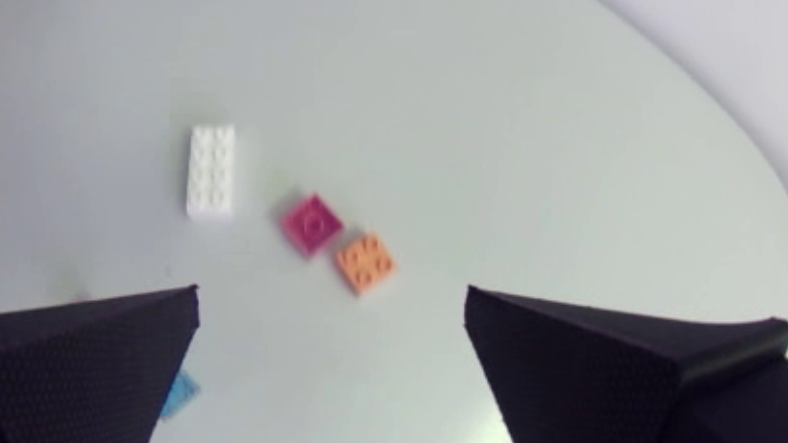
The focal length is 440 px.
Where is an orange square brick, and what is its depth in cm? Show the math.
Location: (365, 262)
Edges: (351, 242), (378, 282)
Size in pixels = √((378 - 351)² + (282 - 242)²) = 48 px
Physical size ≈ 3.2 cm
Depth = focal length × physical size / size in pixels = 440 × 3.2 / 48 = 29.3 cm
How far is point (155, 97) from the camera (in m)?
0.333
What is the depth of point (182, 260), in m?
0.292
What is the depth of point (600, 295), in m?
0.305
